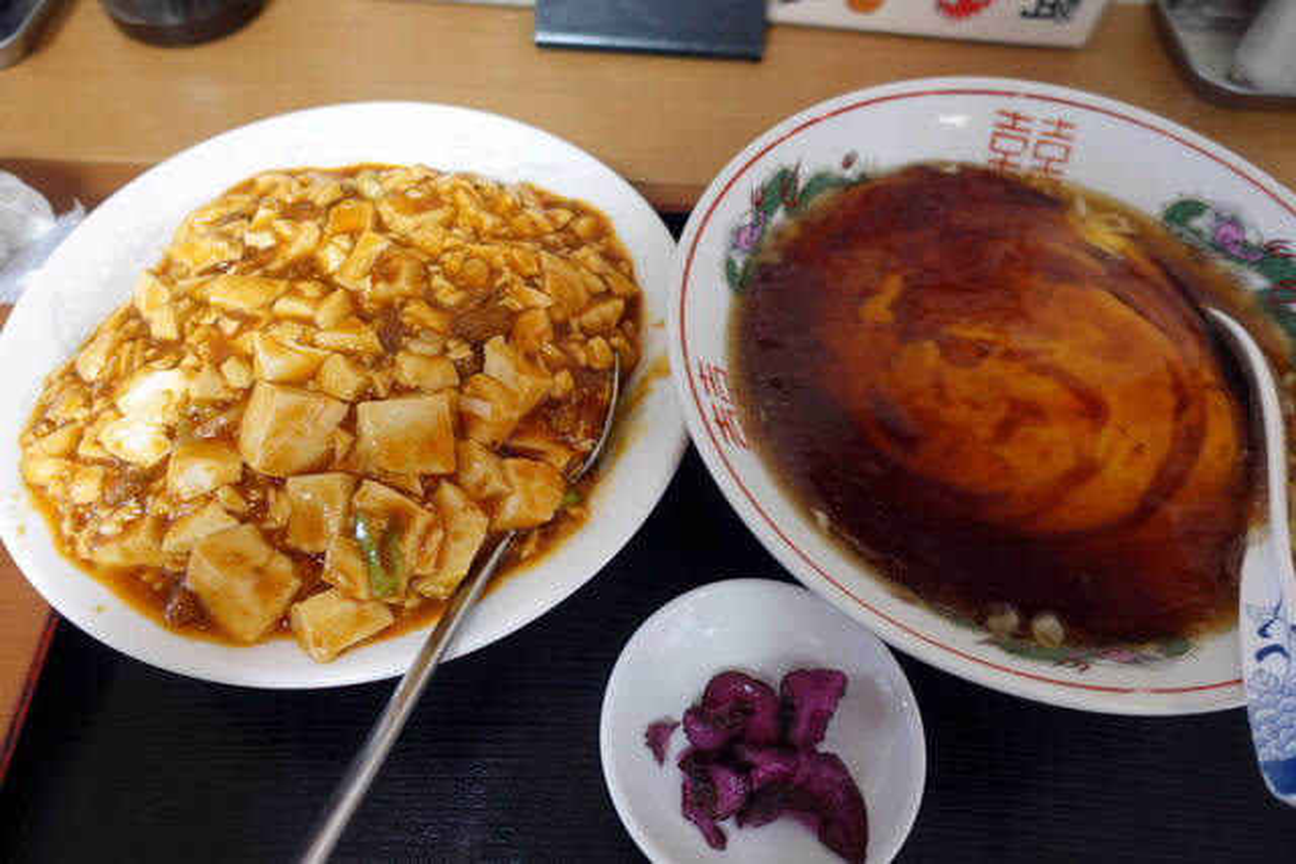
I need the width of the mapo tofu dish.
Around 0.197 meters.

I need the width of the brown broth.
Around 0.173 meters.

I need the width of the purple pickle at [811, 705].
Around 0.017 meters.

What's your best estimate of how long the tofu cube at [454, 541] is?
Around 0.032 meters.

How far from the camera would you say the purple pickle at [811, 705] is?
Around 0.290 meters.

